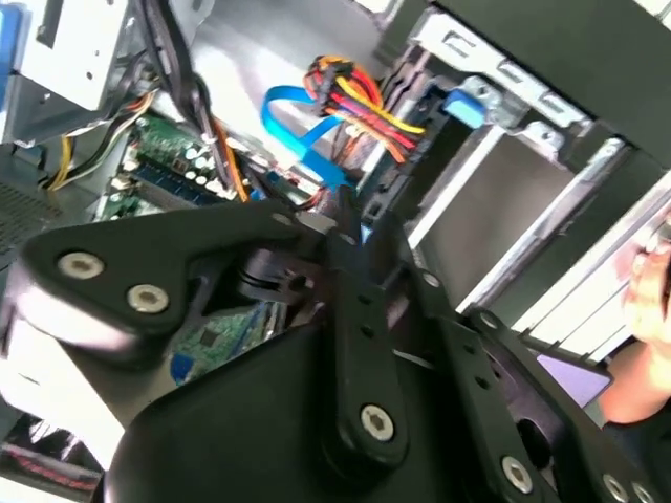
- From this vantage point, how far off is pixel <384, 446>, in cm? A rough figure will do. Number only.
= 6
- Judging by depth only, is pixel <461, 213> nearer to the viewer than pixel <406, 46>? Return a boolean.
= false
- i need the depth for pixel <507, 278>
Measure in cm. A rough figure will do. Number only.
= 20
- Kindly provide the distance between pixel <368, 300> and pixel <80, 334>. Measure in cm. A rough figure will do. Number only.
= 6
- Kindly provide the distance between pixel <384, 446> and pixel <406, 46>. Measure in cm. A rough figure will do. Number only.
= 14
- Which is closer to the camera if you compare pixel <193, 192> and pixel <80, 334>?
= pixel <80, 334>
